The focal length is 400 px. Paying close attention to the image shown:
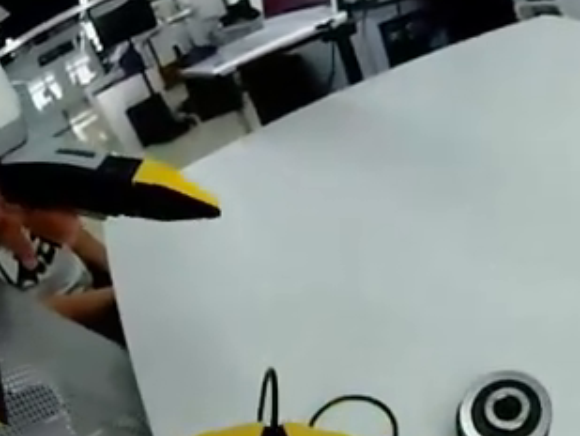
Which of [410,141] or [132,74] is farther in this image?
[132,74]

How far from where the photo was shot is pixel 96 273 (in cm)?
76.4

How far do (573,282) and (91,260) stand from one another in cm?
81.7

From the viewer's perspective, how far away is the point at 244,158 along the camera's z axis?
19.74 inches

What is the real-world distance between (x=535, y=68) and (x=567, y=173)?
0.33m

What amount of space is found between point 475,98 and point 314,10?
36.4 cm

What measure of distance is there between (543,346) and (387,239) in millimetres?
138

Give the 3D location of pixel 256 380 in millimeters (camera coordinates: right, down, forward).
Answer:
(-19, 92, 210)

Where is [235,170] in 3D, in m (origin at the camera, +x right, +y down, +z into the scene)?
(-0.066, -0.058, 0.479)

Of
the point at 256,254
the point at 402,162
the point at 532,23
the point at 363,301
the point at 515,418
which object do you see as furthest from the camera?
the point at 532,23

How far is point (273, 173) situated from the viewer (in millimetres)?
436

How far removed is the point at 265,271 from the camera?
0.29 metres

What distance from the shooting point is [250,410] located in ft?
0.64

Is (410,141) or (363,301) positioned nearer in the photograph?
(363,301)

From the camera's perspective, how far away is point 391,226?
0.29 m

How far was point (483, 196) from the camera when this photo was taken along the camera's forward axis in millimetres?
287

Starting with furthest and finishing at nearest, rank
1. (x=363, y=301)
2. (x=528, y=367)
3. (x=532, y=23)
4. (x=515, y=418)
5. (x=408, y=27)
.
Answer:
(x=408, y=27) > (x=532, y=23) > (x=363, y=301) > (x=528, y=367) > (x=515, y=418)

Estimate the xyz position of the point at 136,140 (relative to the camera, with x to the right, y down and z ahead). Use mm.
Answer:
(-1408, -721, 3408)

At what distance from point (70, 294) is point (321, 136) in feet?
1.84

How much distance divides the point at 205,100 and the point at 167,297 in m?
3.44

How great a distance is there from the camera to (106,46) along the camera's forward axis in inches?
117.35

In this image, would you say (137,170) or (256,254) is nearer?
(137,170)

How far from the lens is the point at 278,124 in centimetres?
57.9
